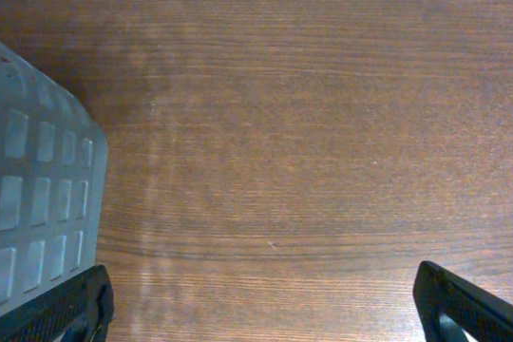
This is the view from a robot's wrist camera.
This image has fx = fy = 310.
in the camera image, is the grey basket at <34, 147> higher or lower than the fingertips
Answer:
In the camera image, the grey basket at <34, 147> appears higher than the fingertips.
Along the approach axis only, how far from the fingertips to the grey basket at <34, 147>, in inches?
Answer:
Around 3.4 in forward.
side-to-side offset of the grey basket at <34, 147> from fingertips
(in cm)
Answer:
12.8 cm to the left, approximately.
